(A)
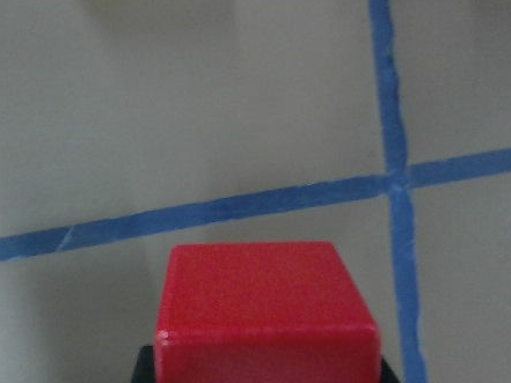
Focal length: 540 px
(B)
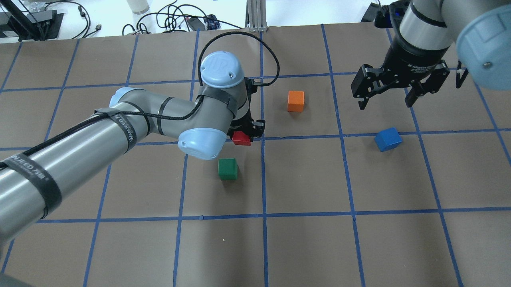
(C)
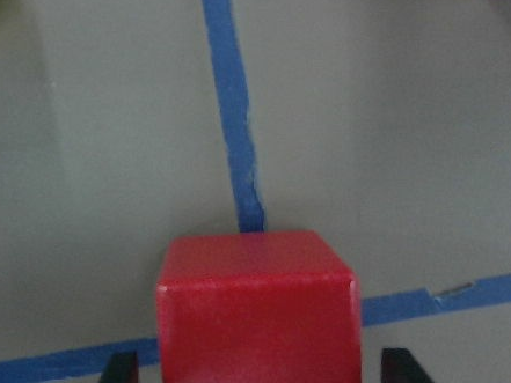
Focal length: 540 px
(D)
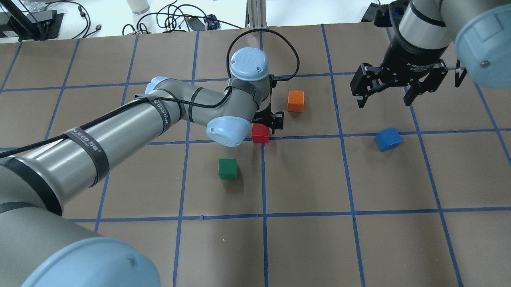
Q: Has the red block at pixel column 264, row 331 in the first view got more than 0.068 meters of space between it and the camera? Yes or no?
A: Yes
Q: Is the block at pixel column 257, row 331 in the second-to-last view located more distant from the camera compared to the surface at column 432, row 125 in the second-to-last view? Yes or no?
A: No
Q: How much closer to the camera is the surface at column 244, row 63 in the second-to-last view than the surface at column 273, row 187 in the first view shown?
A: 0.066 meters
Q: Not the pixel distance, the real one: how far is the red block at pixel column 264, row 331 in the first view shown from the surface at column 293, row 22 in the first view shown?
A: Roughly 0.139 meters
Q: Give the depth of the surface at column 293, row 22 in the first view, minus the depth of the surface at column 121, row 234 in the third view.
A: 0.045 meters
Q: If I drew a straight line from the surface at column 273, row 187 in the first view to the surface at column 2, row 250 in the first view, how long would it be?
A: Roughly 0.120 meters
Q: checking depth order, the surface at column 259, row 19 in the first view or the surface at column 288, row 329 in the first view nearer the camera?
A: The surface at column 288, row 329 in the first view
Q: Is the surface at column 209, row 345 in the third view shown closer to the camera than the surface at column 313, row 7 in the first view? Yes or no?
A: Yes
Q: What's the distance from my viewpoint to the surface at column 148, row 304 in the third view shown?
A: Roughly 0.181 meters
